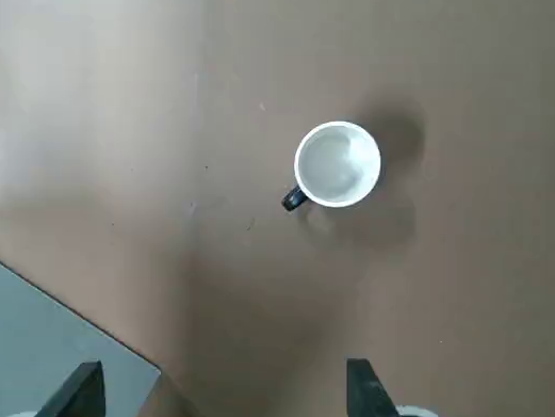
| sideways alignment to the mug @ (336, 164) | 0.118 m to the right. |
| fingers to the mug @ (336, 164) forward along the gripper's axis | 0.398 m. |
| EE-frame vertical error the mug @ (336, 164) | 0.081 m up. |
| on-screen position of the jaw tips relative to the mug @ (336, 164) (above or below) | Below. |
